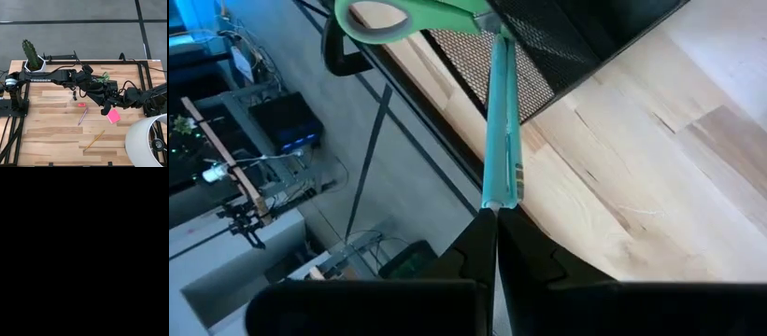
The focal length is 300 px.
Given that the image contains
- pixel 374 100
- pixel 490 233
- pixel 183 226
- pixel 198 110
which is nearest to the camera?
pixel 490 233

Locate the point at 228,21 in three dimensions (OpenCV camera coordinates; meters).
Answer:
(-2.786, -1.728, 3.450)

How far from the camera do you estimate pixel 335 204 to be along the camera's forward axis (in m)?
3.872

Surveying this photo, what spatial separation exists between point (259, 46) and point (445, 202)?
9.256ft

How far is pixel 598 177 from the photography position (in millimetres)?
279

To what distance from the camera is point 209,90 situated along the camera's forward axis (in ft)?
12.472

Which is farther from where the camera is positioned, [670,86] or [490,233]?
[670,86]

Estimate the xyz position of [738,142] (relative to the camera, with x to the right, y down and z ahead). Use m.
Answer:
(0.177, -0.019, 0.197)

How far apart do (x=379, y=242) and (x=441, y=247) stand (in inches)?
32.69

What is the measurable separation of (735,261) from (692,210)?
0.051 metres

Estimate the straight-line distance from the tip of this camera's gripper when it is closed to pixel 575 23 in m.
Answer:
0.164

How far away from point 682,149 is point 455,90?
23.0 cm

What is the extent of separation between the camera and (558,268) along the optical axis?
0.207 feet

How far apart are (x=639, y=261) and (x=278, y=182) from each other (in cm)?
357.1

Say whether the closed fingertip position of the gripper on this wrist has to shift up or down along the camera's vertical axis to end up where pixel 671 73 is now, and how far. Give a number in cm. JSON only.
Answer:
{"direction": "up", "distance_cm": 8.6}

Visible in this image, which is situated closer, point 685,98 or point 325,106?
point 685,98

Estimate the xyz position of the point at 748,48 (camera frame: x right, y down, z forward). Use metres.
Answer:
(0.162, -0.071, 0.174)

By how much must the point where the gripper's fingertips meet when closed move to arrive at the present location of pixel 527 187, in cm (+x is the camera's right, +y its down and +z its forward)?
(5.5, 0.0, 23.6)

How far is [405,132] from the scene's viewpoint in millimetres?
2065

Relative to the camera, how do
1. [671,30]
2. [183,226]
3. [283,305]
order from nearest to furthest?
1. [283,305]
2. [671,30]
3. [183,226]

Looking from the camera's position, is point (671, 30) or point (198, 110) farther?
point (198, 110)

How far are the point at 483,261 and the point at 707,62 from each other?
0.211m

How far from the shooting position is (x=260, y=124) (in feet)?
9.066

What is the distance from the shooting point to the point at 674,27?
0.192 meters

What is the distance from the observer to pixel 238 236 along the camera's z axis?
336.4 centimetres

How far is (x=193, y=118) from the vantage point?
283.7 cm

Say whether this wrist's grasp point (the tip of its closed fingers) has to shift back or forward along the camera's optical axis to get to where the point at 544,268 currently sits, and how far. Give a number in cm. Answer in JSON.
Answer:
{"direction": "back", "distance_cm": 4.6}
